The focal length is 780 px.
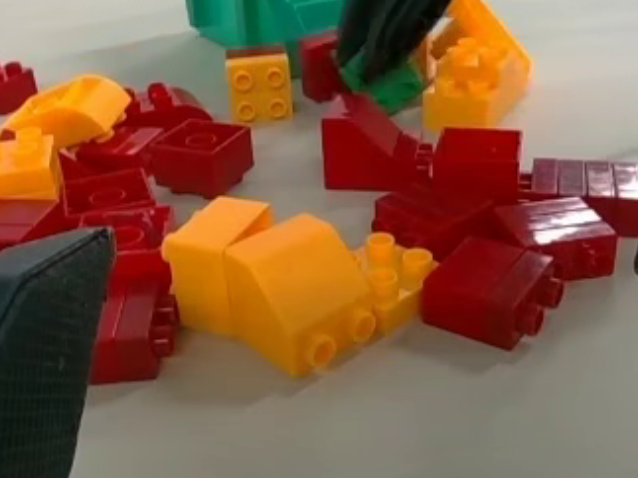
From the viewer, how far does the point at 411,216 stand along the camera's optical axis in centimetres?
26.6

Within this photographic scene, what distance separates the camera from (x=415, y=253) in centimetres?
24.4

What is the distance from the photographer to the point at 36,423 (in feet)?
0.249

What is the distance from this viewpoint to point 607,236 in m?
0.247

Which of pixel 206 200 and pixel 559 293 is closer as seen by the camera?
pixel 559 293

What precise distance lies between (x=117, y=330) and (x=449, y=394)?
0.310ft

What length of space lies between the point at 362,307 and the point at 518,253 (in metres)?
0.052

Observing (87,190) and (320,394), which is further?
(87,190)

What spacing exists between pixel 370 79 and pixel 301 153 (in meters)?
0.054

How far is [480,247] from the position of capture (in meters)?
0.244

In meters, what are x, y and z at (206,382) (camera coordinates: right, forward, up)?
(-0.032, 0.223, -0.041)

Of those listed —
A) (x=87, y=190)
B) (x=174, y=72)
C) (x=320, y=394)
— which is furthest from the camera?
(x=174, y=72)

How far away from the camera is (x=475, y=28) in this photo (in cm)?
39.1

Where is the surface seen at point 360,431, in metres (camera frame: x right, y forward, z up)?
(0.011, 0.203, -0.050)

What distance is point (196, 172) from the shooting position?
313mm

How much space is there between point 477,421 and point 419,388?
19 millimetres

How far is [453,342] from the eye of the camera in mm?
231

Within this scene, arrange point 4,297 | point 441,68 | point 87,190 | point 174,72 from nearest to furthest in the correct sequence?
point 4,297 < point 87,190 < point 441,68 < point 174,72

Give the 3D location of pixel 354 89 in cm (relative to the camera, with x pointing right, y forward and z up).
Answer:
(1.7, 37.9, 7.3)

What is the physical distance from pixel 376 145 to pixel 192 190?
0.077 m

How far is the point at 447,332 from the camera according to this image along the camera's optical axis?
235 mm

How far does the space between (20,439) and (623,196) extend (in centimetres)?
24.1

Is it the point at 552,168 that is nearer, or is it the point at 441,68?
the point at 552,168
